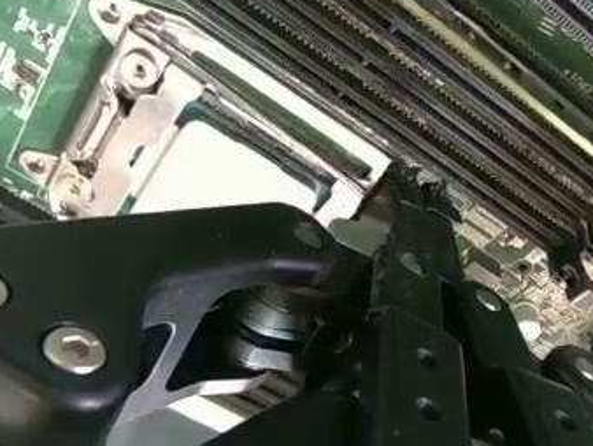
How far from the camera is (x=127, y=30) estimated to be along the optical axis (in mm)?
163

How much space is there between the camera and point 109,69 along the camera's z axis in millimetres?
171

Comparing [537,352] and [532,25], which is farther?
[537,352]

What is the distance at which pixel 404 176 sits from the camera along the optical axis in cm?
15.2

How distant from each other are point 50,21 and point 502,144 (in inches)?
4.42

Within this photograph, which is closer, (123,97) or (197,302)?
(197,302)

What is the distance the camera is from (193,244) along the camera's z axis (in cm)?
9.6

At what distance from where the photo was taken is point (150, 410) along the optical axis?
0.313 ft

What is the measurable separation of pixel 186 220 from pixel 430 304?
40 millimetres

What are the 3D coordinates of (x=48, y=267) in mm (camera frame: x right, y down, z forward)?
(-28, 5, 81)

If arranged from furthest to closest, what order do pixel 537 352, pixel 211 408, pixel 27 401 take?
pixel 211 408
pixel 537 352
pixel 27 401

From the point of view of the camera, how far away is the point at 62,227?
0.088 metres

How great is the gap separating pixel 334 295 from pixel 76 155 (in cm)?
10.6

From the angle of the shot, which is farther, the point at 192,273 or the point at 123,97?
the point at 123,97

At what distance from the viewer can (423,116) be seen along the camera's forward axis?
0.165m

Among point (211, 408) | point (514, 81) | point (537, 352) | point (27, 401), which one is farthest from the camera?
point (211, 408)

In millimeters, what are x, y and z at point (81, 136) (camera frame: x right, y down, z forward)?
(-55, -22, 186)

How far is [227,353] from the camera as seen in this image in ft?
0.353

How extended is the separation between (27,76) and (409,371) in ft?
0.455

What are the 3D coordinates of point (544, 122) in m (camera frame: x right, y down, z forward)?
(0.058, -0.024, 0.159)

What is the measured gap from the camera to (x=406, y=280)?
112 millimetres

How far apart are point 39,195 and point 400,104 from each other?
0.361ft

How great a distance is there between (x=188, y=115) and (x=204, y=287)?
8.9cm
